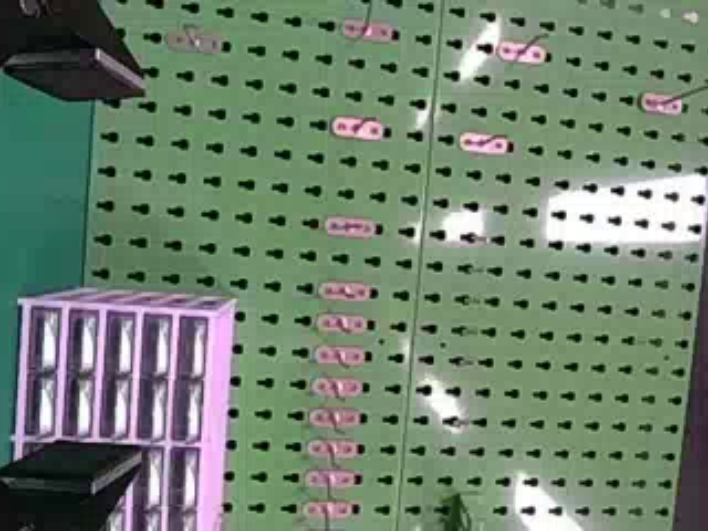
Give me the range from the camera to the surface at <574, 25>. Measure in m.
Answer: 0.750 m from the camera.
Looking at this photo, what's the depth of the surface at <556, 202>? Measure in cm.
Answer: It's about 76.1 cm away.
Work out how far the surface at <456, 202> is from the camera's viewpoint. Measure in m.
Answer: The depth is 0.747 m.
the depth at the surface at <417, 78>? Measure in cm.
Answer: It's about 73.1 cm away.
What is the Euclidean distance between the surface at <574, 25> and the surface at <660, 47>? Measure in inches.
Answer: Roughly 6.5 in.
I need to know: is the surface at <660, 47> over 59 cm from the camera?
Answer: yes
